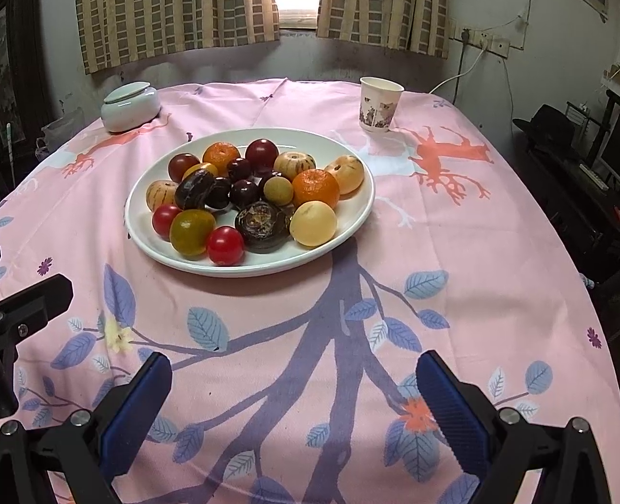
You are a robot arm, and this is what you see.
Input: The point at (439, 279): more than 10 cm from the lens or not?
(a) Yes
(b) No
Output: (a)
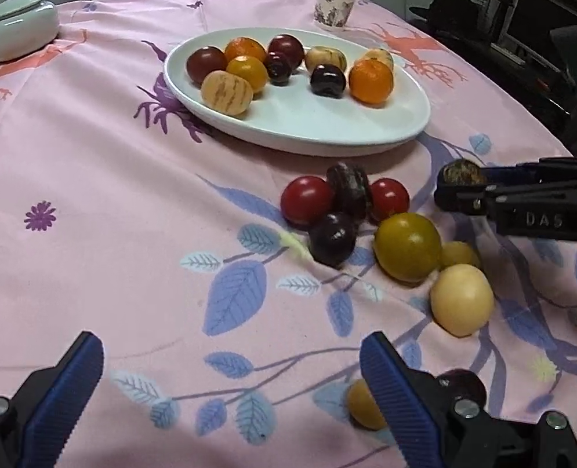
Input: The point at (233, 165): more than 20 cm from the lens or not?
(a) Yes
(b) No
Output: (a)
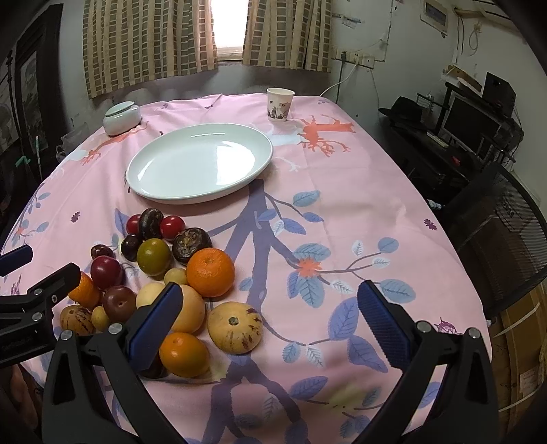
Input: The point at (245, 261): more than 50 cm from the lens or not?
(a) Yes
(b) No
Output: (b)
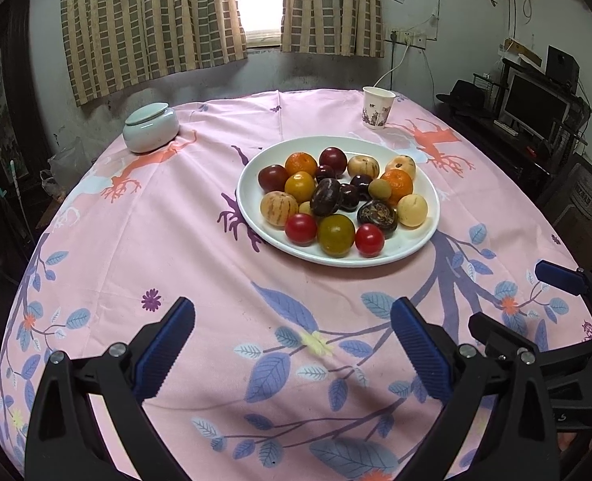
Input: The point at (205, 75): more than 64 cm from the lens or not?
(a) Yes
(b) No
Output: (a)
